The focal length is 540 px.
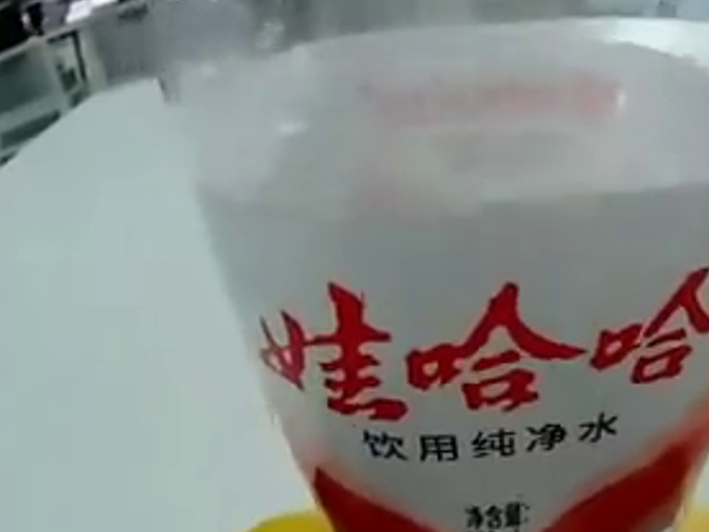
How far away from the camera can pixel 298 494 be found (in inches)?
5.70

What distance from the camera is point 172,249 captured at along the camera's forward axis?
28.7cm

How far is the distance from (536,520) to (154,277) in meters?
0.25

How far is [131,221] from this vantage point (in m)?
0.33

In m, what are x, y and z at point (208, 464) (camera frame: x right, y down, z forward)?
(-0.048, 0.060, 0.159)

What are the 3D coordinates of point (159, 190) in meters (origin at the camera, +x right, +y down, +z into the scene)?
(-0.141, -0.053, 0.369)

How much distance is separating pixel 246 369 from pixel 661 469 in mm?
164

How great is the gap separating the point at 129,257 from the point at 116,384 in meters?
0.11

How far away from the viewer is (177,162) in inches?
16.36

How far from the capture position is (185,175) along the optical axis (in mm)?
385

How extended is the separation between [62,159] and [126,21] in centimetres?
204.6

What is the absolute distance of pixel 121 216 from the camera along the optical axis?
34.3cm

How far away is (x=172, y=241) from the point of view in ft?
0.97

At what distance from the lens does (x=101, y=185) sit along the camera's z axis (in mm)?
411

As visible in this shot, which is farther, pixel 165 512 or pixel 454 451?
pixel 165 512

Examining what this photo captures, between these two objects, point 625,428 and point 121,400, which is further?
point 121,400

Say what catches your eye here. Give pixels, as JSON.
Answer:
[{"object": "white table", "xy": [3, 415]}, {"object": "clear water bottle", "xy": [502, 236]}]

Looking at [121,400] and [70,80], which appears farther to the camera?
[70,80]
